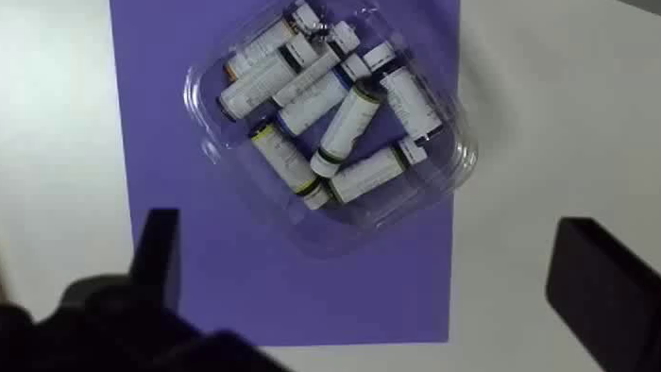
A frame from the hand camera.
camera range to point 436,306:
594 millimeters
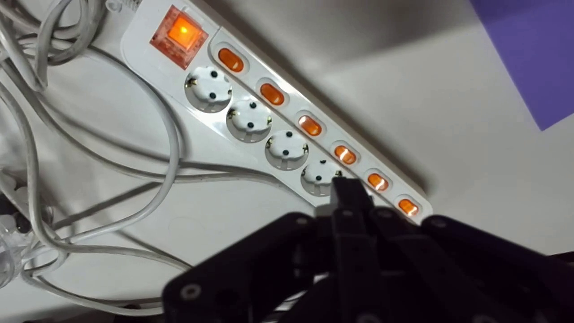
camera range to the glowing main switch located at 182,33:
251 millimeters
